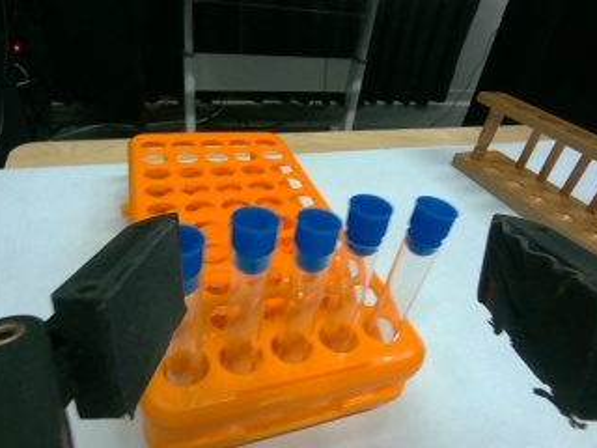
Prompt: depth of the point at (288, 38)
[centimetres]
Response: 195.5

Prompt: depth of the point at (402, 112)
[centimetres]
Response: 257.2

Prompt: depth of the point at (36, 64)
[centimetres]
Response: 163.8

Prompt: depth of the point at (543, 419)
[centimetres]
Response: 21.8

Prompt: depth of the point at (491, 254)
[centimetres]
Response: 9.2

